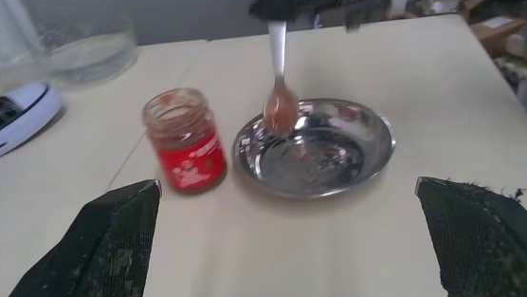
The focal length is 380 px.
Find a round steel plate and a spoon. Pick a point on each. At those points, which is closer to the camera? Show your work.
Round steel plate: at (341, 143), depth ≈ 34.6 cm
Spoon: at (281, 110), depth ≈ 29.4 cm
Comparison: 29.4 < 34.6
Answer: spoon
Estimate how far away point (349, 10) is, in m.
0.273
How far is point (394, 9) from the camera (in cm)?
26.6
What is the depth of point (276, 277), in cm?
25.4
